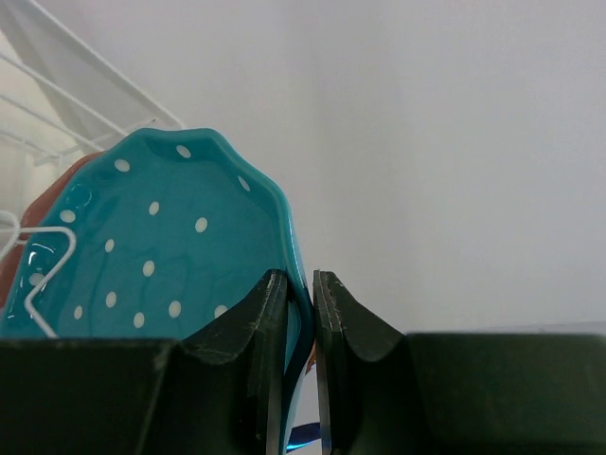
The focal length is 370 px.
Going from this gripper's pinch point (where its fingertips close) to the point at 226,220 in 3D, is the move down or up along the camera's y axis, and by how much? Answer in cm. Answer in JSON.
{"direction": "up", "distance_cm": 2.3}

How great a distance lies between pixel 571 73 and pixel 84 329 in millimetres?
381

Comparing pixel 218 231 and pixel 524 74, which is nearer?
pixel 218 231

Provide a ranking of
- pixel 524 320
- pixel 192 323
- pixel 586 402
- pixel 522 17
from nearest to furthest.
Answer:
pixel 586 402
pixel 192 323
pixel 522 17
pixel 524 320

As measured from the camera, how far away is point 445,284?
0.451 metres

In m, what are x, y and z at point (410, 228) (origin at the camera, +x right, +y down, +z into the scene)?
(0.120, 0.003, 0.403)

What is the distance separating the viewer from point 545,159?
13.32 inches

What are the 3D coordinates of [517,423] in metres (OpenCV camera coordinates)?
(0.017, 0.015, 0.028)

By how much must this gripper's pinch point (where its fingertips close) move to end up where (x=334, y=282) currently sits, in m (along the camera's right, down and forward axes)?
(0.011, -0.002, -0.027)

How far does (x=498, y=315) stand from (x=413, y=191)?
0.753 feet

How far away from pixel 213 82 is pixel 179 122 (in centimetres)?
5.1

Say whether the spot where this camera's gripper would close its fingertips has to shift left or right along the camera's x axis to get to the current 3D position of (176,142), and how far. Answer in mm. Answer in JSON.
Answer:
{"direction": "left", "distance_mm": 59}

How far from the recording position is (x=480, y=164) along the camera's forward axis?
13.74 inches

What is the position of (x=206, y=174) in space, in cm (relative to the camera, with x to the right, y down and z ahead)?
(-4.4, -2.4, 17.6)

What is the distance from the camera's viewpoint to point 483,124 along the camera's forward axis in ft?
1.064

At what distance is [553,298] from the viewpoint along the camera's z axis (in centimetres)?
44.7

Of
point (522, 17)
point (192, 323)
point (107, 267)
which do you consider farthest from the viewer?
point (522, 17)

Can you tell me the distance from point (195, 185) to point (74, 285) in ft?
0.283

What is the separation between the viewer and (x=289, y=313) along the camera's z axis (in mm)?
129

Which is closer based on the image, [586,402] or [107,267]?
[586,402]

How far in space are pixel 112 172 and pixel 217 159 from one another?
0.215 ft

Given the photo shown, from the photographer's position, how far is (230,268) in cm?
16.6

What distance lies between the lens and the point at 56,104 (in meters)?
0.322

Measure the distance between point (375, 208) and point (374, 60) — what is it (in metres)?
0.148

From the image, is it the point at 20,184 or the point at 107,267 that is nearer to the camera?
the point at 107,267

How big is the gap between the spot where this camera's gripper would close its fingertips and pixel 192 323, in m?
0.057

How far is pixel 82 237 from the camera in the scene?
197 mm
